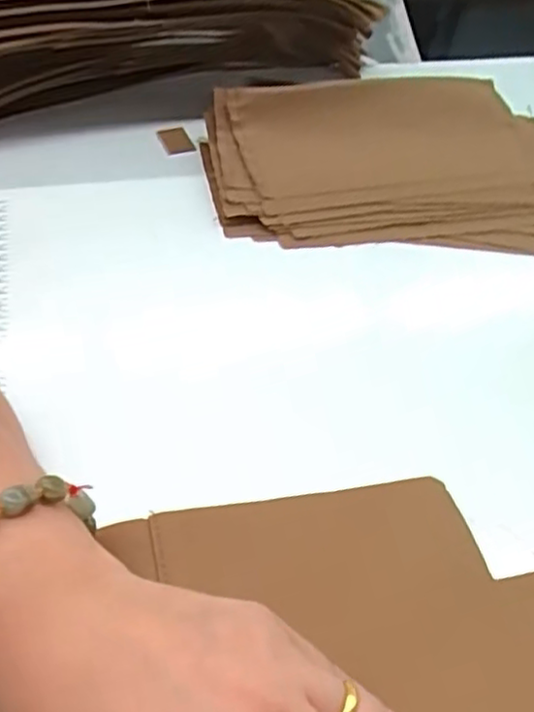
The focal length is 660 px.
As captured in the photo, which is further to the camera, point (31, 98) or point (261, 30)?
point (261, 30)

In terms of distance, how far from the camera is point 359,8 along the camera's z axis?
50.8cm

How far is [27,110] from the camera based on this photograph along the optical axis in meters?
0.472

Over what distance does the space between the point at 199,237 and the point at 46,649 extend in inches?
11.45

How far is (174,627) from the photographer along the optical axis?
194 millimetres

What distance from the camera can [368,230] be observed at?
1.428 feet

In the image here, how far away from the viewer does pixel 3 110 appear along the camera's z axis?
18.20 inches

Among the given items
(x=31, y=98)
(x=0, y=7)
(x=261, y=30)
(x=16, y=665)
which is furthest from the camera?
(x=261, y=30)

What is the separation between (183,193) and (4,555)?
0.973 feet

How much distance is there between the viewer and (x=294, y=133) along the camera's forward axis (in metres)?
0.465

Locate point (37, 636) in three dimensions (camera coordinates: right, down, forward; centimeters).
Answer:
(-6.9, 8.5, 18.8)

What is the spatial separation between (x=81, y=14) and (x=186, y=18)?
0.075 meters

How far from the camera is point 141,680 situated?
17.8cm

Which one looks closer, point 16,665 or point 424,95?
point 16,665

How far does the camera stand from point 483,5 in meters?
0.919

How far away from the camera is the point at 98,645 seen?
18.7 cm

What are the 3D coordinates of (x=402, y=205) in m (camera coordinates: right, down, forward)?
(0.088, -0.096, 0.442)

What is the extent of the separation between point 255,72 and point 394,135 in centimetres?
17.2

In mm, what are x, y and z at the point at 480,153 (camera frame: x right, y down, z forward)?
(144, -136, 469)

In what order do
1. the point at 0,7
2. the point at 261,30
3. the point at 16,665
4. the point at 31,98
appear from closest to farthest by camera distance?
the point at 16,665, the point at 0,7, the point at 31,98, the point at 261,30

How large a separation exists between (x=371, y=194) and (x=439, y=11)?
60.1 cm

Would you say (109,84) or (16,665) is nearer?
(16,665)

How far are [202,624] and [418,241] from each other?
308 millimetres
